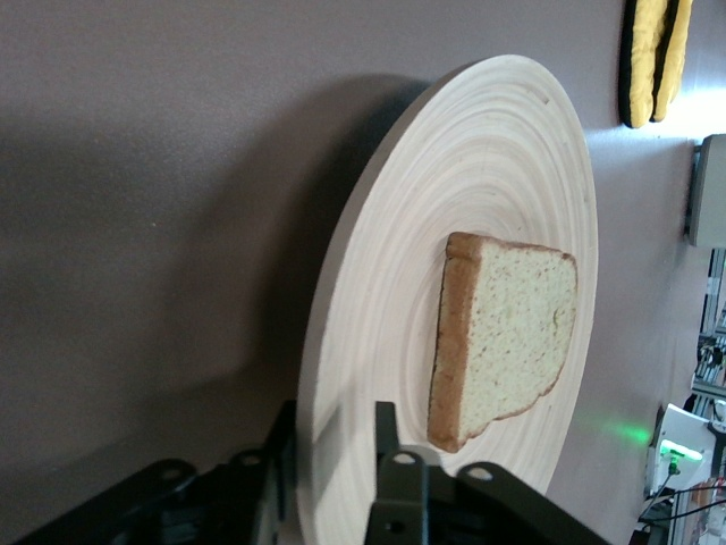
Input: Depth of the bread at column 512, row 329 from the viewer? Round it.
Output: approx. 0.26m
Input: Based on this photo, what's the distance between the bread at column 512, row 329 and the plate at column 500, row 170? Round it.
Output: approx. 0.09m
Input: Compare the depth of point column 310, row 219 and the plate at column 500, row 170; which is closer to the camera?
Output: point column 310, row 219
